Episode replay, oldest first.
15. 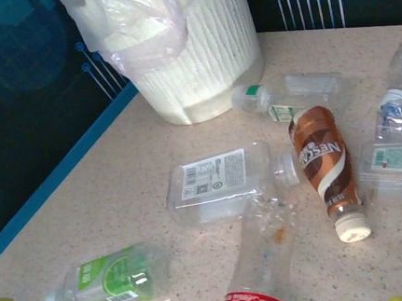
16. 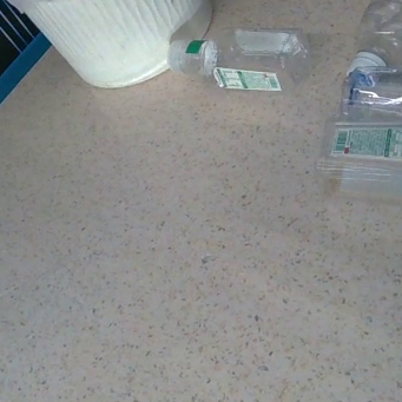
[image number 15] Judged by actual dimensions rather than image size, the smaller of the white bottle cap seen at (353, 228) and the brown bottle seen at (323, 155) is the white bottle cap.
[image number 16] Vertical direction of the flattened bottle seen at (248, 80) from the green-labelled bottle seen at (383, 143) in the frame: up
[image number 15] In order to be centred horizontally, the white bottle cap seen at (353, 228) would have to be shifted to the left.
